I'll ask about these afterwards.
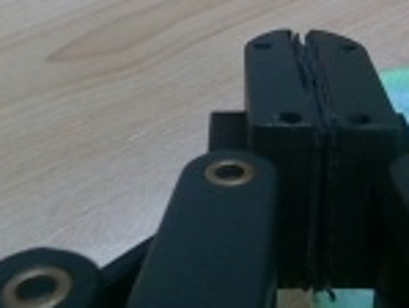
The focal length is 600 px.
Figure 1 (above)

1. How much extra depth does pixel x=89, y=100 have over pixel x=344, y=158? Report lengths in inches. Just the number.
3.9
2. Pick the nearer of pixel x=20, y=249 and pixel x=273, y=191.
pixel x=273, y=191
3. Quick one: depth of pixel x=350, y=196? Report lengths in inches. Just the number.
3.4
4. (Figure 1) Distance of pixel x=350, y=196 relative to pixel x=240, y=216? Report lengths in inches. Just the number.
0.9
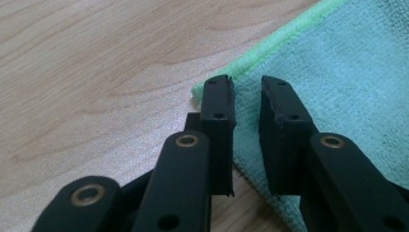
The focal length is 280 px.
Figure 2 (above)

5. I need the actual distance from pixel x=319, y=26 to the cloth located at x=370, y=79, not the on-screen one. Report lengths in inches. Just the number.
1.2
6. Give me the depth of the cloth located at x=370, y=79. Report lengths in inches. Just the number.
4.2
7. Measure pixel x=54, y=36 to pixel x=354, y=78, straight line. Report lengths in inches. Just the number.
5.1
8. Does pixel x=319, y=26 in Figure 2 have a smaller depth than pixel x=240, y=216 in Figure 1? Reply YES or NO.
NO
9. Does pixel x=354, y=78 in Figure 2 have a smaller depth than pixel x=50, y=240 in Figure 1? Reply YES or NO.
YES
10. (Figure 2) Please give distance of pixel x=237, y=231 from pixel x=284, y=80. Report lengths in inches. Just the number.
2.2
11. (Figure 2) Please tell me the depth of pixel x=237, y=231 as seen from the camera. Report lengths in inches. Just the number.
4.0
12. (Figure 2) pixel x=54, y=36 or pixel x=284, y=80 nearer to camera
pixel x=284, y=80
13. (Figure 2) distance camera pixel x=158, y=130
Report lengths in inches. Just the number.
4.4
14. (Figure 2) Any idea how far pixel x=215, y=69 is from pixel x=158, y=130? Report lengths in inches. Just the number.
1.4
